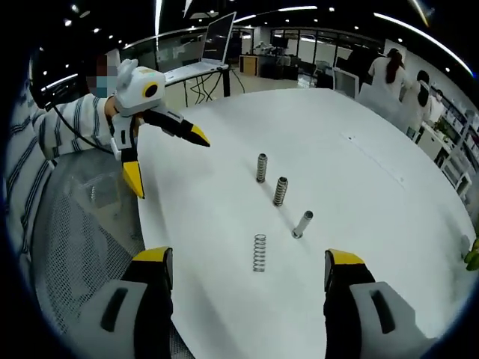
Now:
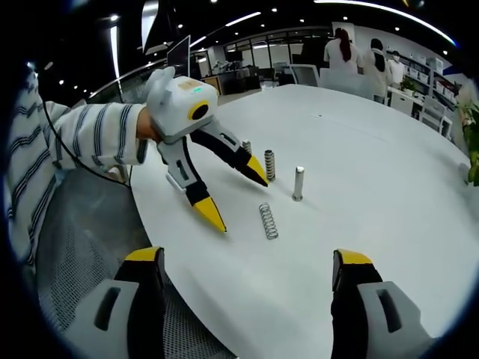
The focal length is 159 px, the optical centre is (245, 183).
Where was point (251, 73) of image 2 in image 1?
[291, 63]
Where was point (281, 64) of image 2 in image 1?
[324, 63]
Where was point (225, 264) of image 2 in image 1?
[206, 279]
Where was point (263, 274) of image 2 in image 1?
[238, 300]
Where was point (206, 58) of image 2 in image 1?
[250, 36]
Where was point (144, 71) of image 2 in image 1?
[184, 33]
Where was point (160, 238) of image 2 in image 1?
[152, 231]
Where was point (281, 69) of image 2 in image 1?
[322, 68]
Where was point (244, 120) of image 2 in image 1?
[270, 118]
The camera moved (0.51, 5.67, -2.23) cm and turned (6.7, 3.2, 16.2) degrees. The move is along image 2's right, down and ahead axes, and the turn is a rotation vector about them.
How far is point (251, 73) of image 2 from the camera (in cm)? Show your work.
Same point in image 1: (291, 63)
Lens distortion: too large to triangulate
Depth ≈ 454.0 cm
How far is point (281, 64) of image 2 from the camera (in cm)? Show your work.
Same point in image 1: (324, 63)
Lens distortion: too large to triangulate
Depth ≈ 434.8 cm
